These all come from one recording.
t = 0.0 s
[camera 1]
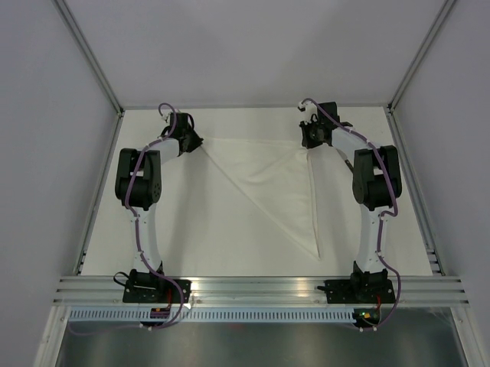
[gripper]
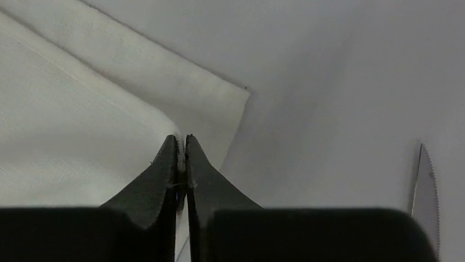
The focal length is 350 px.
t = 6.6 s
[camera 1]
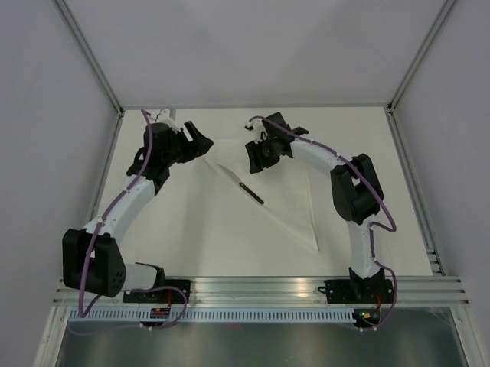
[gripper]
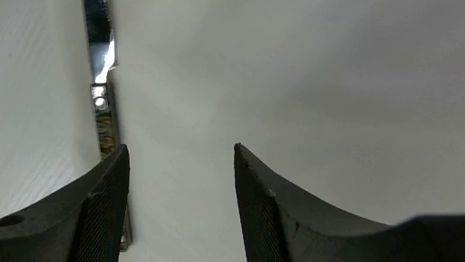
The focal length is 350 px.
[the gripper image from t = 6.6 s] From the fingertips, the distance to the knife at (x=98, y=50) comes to 3.7 inches.
